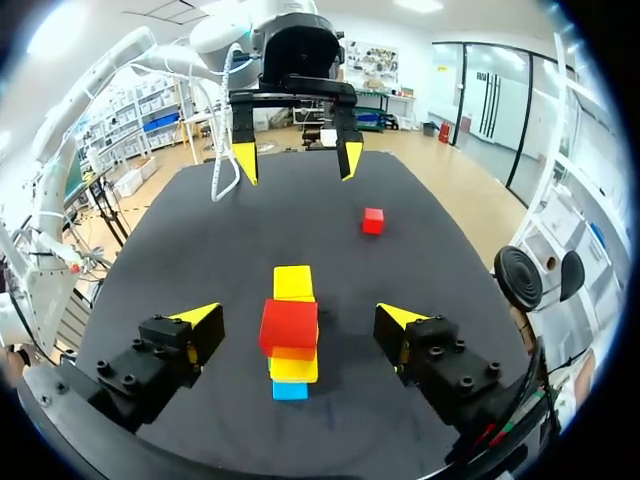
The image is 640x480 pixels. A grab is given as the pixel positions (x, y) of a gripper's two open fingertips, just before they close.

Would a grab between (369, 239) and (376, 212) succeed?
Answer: Yes

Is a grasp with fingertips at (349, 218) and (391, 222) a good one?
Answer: Yes

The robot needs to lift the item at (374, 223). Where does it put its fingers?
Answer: [[356, 222], [387, 226]]

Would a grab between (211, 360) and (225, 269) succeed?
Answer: No

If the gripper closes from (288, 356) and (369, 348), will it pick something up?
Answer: No

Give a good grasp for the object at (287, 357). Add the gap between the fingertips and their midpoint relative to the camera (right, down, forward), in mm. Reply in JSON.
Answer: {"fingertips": [[253, 346], [334, 347]], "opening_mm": 53, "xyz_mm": [-8, 75, 123]}

